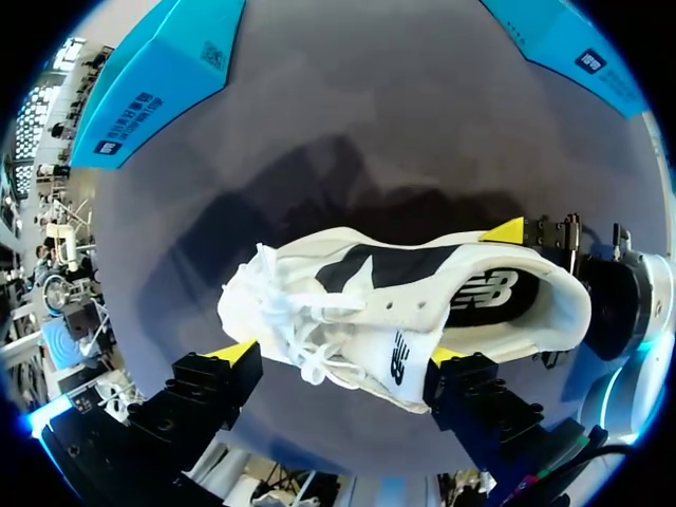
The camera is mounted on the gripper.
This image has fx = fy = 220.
Q: please estimate depth for the black insole at (496,297)
In m, please. Format: JSON
A: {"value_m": 0.143}
Q: please estimate depth for the spot at (217,172)
In m, please. Format: JSON
A: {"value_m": 0.222}
Q: please estimate depth for the spot at (387,214)
In m, please. Format: JSON
A: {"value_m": 0.191}
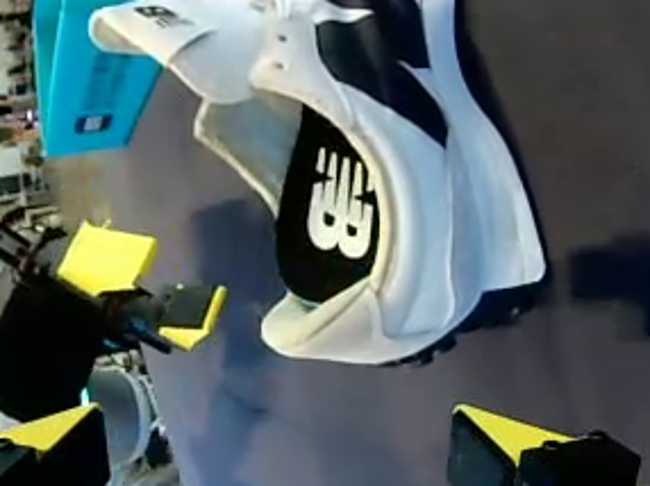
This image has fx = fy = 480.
Q: please estimate depth for the spot at (630,312)
In m, please. Format: JSON
A: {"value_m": 0.177}
Q: please estimate depth for the spot at (107,103)
In m, please. Format: JSON
A: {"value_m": 0.589}
Q: please estimate depth for the spot at (367,466)
In m, please. Format: JSON
A: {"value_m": 0.350}
